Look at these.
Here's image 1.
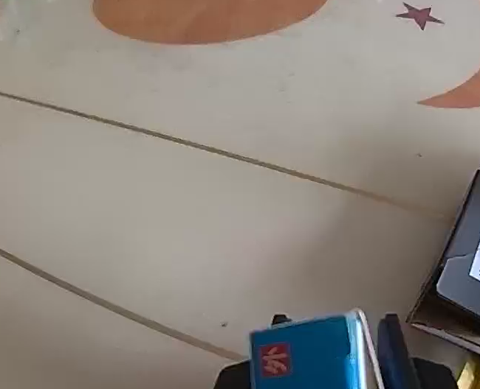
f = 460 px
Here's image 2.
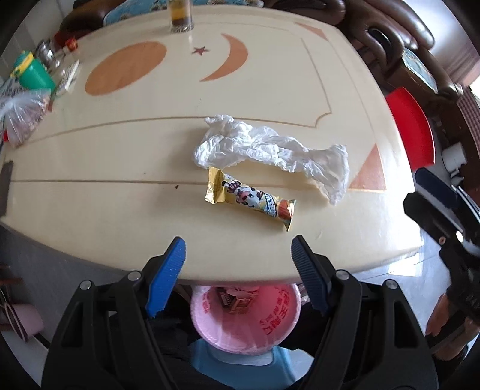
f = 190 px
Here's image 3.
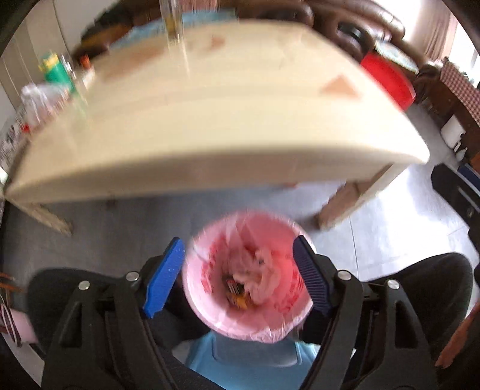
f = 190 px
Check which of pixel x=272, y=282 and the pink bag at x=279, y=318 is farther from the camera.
Pixel x=272, y=282, I'd say.
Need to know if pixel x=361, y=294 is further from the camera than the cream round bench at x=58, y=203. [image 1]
No.
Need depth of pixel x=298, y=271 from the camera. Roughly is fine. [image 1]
It's 0.21 metres away.
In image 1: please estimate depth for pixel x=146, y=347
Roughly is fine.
About 0.19 metres from the camera.
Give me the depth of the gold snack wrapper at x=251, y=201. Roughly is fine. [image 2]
0.19 metres, roughly.
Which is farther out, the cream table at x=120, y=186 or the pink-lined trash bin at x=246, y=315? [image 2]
I think the pink-lined trash bin.
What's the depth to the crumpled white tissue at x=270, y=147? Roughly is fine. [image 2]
Roughly 0.22 metres.
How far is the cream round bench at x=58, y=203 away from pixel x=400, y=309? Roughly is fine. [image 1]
Estimated: 0.19 metres.
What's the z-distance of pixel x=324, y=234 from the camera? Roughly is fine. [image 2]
About 0.22 metres from the camera.
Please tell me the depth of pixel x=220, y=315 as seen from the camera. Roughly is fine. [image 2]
About 0.48 metres.
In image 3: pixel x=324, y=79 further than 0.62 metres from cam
No.
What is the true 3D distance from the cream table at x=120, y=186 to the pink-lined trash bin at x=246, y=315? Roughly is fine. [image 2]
About 0.56 metres.
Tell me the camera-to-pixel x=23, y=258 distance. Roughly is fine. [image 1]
0.22 metres or so.
